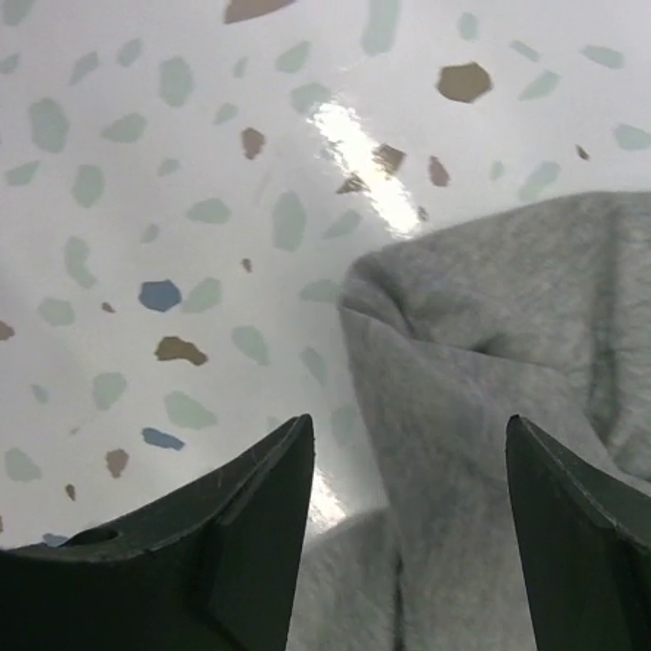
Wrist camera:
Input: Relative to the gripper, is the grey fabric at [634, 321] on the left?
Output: no
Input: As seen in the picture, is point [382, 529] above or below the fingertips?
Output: below
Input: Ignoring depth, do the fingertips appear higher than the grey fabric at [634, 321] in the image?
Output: no
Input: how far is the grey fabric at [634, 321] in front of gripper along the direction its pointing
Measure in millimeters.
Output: 47
